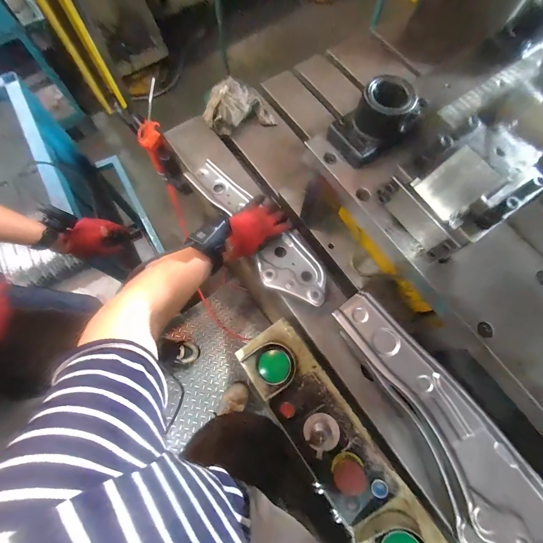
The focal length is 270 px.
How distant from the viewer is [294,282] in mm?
548

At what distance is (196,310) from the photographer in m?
1.333

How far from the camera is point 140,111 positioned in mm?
2313

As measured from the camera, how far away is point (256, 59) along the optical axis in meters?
2.022

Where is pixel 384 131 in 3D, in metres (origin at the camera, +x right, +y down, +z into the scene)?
(0.165, -0.205, 0.400)

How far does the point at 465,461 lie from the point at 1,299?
70.2 cm

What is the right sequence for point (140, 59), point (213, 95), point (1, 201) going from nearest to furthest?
point (213, 95), point (1, 201), point (140, 59)

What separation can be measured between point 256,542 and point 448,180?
0.409 meters

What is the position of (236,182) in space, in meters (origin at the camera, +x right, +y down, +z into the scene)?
(-0.086, -0.218, 0.669)

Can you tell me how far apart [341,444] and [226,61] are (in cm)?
250.9

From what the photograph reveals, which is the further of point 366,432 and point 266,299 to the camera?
point 266,299

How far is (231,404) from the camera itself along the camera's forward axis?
1174 millimetres

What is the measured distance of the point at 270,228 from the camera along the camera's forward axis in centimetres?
54.7

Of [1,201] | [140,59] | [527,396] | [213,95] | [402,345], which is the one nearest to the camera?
[527,396]

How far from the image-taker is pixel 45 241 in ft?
1.901

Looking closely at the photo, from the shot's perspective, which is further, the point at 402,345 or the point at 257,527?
the point at 402,345

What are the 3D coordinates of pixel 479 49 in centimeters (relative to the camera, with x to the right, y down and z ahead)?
(37.7, -40.2, 49.6)

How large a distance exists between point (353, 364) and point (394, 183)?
0.357m

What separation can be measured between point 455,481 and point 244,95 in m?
0.882

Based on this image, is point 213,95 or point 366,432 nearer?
point 366,432

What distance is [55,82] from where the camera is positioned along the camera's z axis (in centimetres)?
185.2

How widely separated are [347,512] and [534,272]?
20.57 inches

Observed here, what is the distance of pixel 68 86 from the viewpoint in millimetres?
1961
